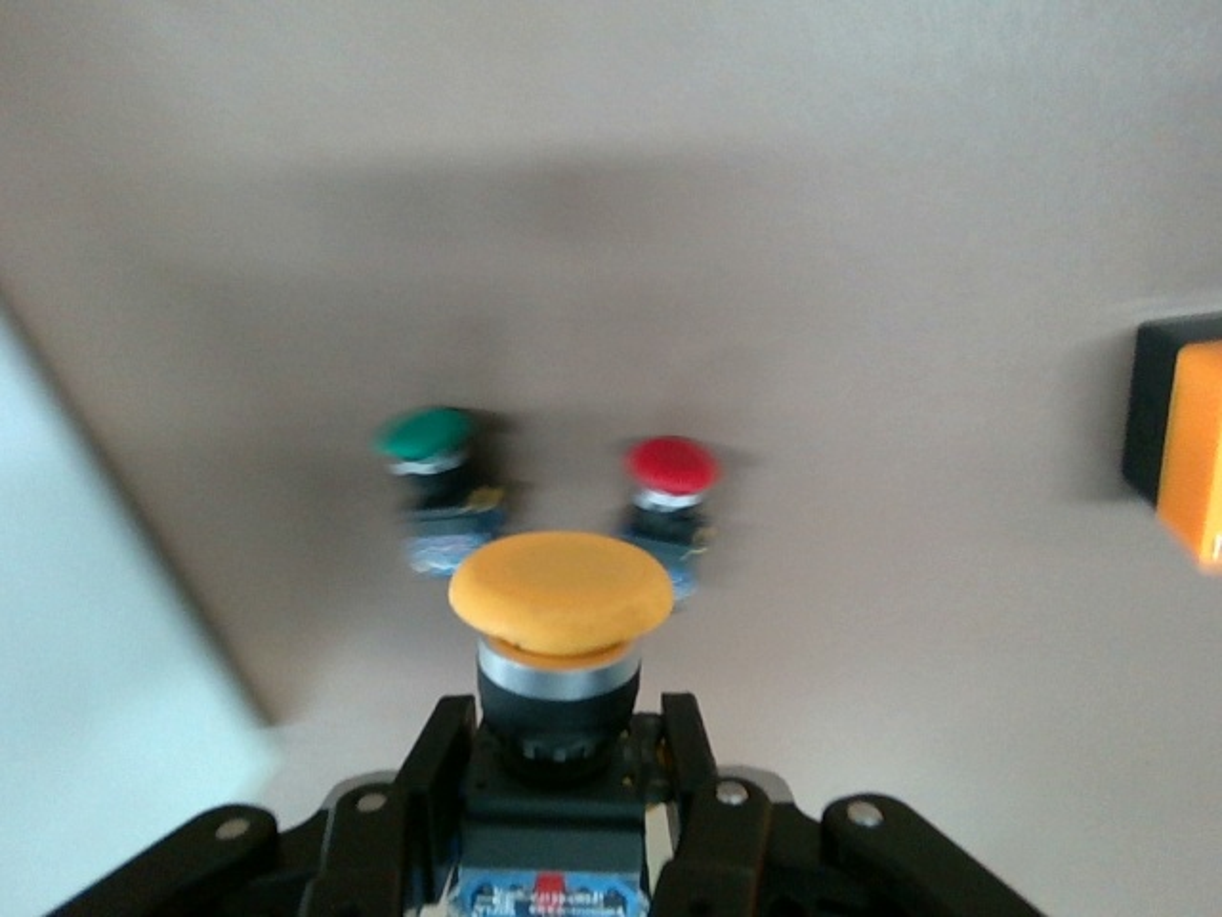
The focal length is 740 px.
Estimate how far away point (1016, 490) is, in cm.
32.2
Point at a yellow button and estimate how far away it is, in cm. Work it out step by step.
Pixel: (554, 593)
Endpoints: (449, 594), (671, 594)
Apparent size = 671 - 449 = 222 px
Actual size ≈ 3.8 cm
Depth = focal length × actual size / apparent size = 740 × 3.8 / 222 = 12.7 cm
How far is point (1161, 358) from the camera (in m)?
0.27
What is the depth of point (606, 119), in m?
0.28
